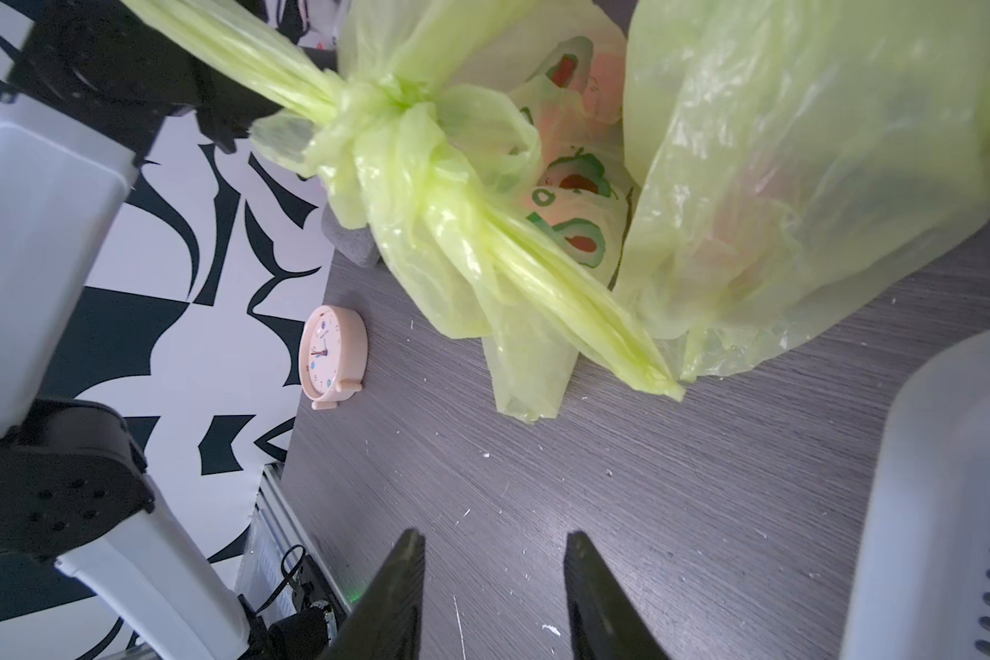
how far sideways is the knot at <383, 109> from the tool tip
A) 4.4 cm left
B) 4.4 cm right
A
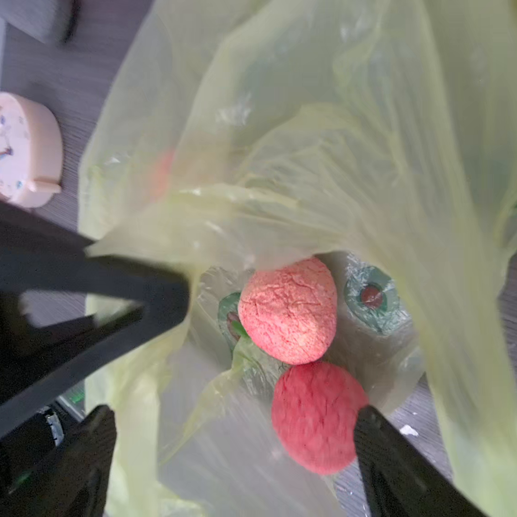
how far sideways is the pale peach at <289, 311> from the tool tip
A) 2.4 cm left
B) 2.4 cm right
B
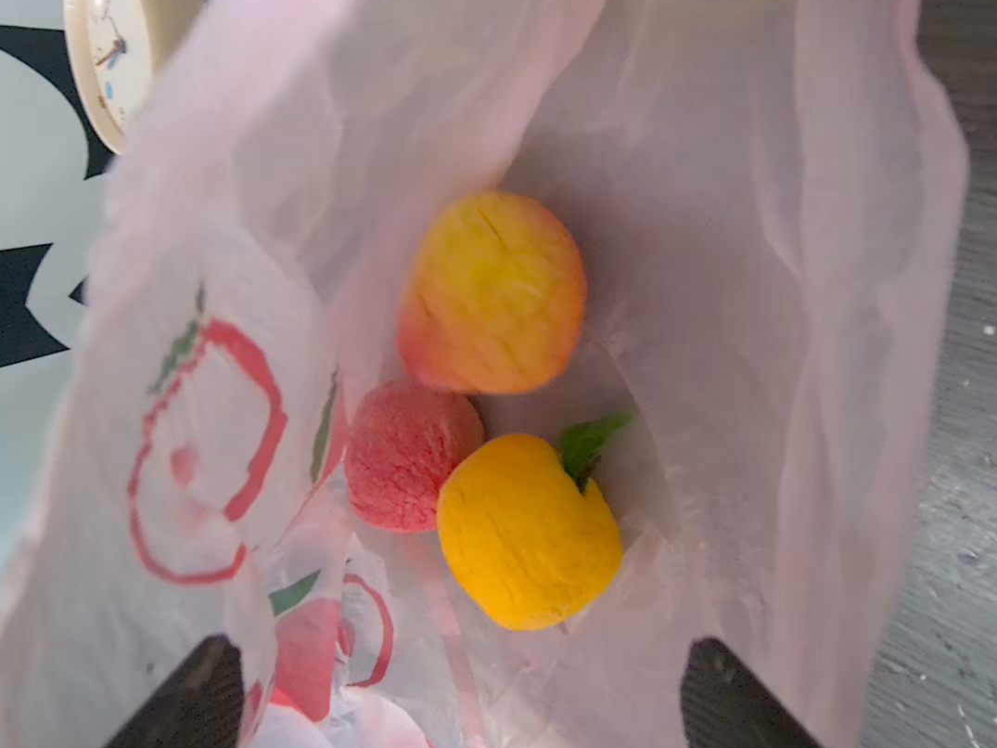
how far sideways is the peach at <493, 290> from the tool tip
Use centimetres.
0.3 cm right
